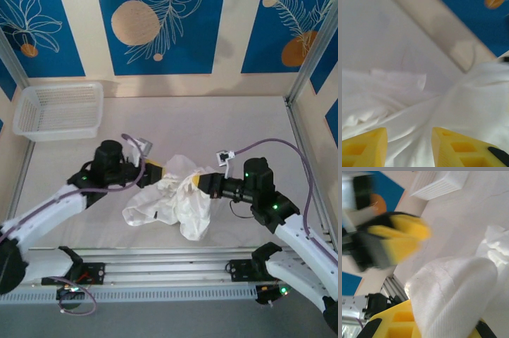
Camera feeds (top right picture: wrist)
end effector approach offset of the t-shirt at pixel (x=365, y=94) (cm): 21.3
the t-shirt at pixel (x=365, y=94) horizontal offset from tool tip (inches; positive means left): +4.1
